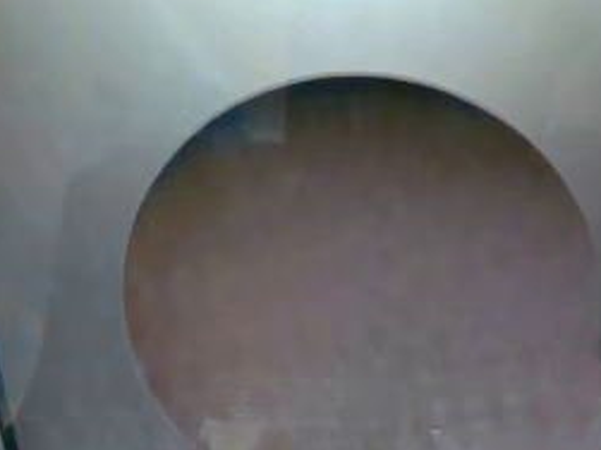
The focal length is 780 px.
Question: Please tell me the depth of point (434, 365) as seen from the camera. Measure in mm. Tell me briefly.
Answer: Point (434, 365) lies at roughly 82 mm from the camera.

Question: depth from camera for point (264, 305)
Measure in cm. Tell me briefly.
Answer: The depth of point (264, 305) is 8.2 cm.

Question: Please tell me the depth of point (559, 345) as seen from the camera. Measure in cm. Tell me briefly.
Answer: The z-distance from the camera to point (559, 345) is 7.9 cm.

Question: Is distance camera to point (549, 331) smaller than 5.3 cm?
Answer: no

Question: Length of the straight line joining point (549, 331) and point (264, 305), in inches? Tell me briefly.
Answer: The Euclidean distance from point (549, 331) to point (264, 305) measures 1.2 in.

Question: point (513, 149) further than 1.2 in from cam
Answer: yes

